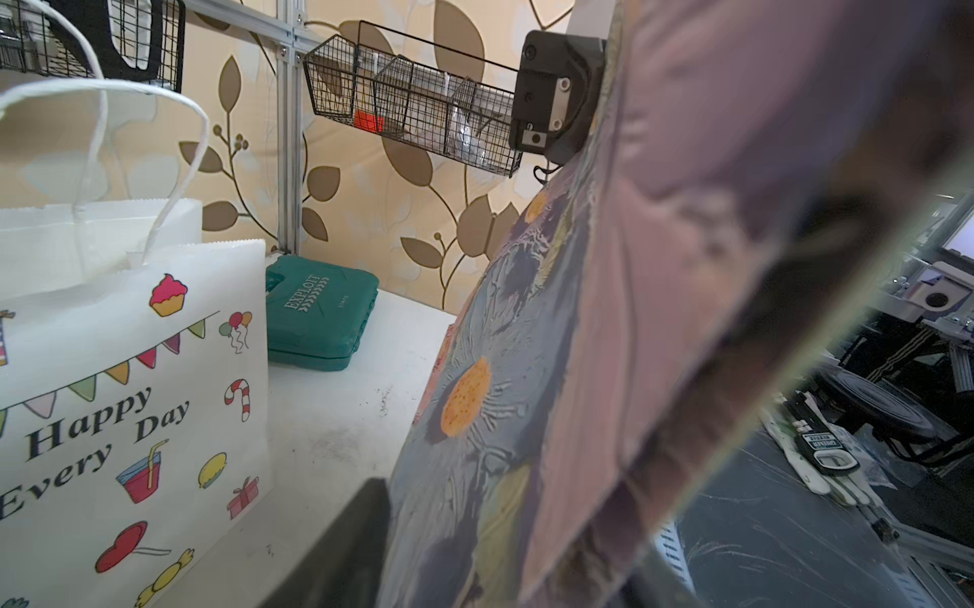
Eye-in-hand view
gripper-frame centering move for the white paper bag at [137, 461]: 8.8 inches to the left / 3.8 inches down.
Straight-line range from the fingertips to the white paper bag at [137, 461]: 10.2 inches.
